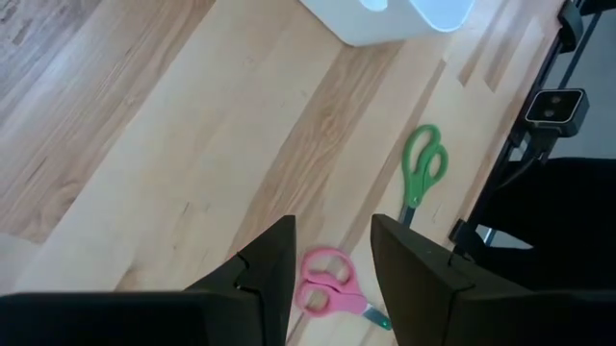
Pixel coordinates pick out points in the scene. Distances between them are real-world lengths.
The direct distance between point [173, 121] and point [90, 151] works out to 4.7 cm.
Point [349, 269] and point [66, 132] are 22.1 cm apart.
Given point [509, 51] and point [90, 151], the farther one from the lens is point [509, 51].
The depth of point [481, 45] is 31.7 cm.
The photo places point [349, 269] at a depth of 27.0 cm.
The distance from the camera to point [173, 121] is 19.0 cm.
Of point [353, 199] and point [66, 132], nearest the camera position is point [66, 132].
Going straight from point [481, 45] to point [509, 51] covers 5.0 cm.
